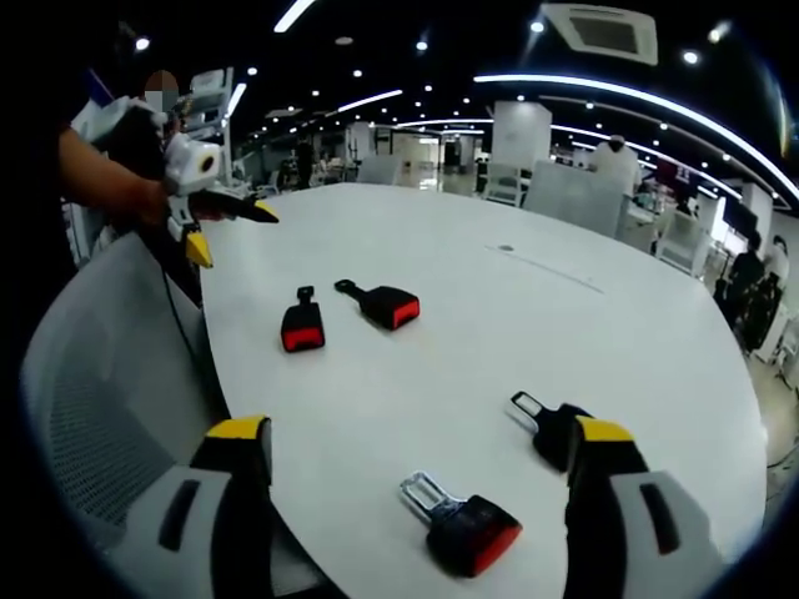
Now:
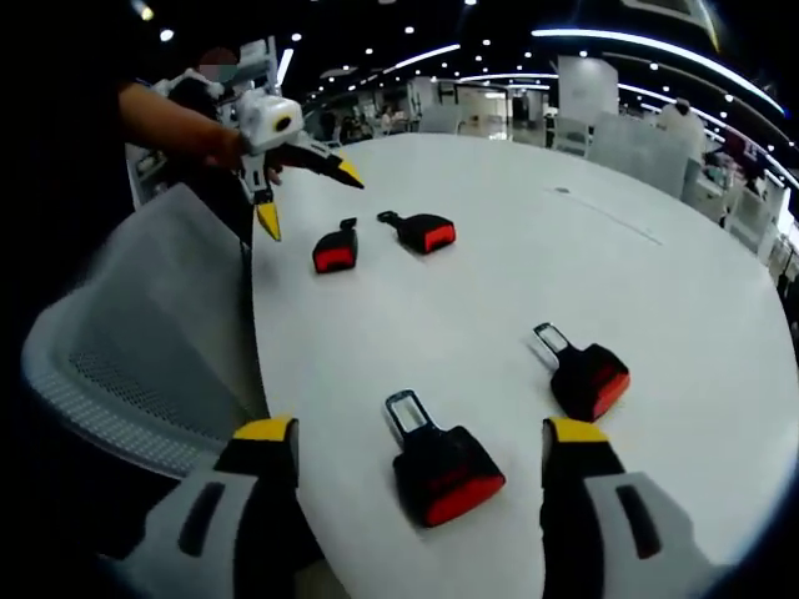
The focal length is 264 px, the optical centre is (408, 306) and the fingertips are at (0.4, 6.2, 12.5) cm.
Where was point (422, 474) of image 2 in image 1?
[459, 540]
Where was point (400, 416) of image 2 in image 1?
[417, 497]
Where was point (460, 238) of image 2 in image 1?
[422, 311]
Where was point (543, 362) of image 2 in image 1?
[524, 427]
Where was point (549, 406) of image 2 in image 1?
[536, 462]
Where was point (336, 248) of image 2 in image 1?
[305, 328]
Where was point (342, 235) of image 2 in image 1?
[306, 311]
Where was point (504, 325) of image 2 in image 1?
[483, 397]
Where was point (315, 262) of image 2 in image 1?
[283, 341]
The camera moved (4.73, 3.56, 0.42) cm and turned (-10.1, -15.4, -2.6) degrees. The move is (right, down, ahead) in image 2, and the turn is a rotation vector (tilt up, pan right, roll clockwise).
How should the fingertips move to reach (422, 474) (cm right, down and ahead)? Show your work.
In image 1: (459, 540)
Lens distortion: too large to triangulate
Estimated depth ≈ 10.9 cm
Right of the camera ≈ 0.7 cm
Down from the camera ≈ 8.1 cm
Offset = (right, down, depth) − fingertips = (0.7, 8.1, 10.9) − (0.4, 6.2, 12.5) = (0.3, 1.9, -1.6) cm
Between the fingers? no
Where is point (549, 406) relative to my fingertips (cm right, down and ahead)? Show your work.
In image 1: (536, 462)
Lens distortion: too large to triangulate
Estimated depth ≈ 15.5 cm
Right of the camera ≈ 9.8 cm
Down from the camera ≈ 6.9 cm
Offset = (right, down, depth) − fingertips = (9.8, 6.9, 15.5) − (0.4, 6.2, 12.5) = (9.4, 0.7, 3.0) cm
Between the fingers? no
